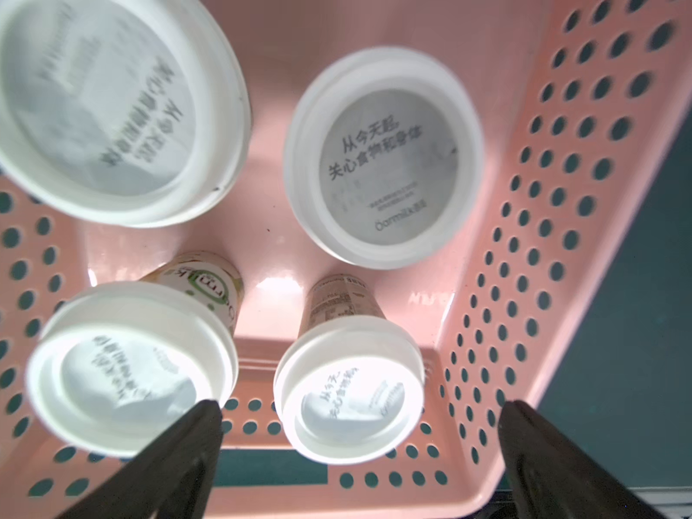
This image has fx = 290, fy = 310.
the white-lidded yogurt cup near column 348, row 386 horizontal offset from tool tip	Left: 0.4 cm
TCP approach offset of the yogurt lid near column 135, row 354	2.4 cm
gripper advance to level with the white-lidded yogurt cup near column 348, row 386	2.7 cm
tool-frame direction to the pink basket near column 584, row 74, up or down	Up
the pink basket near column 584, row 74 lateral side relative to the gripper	Right
